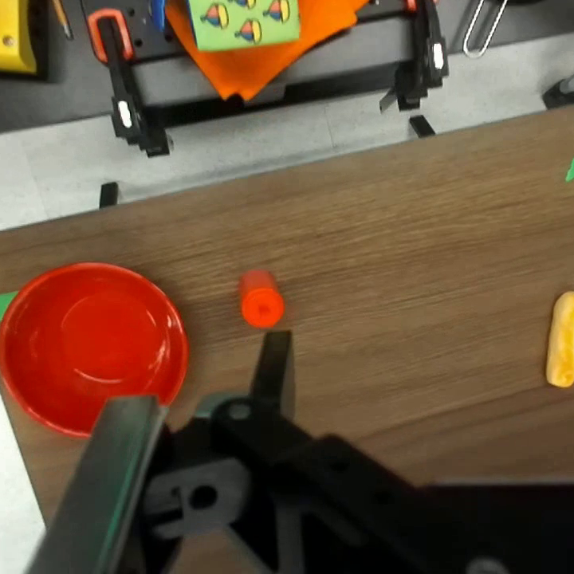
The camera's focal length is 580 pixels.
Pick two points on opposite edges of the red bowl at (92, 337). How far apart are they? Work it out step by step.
True size ≈ 15.7 cm
Opposite edges: (3, 378), (177, 310)
Apparent size = √((177 - 3)² + (378 - 310)²) = 187 px
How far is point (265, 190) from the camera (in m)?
0.56
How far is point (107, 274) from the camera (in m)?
0.51
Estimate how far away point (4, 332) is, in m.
0.49
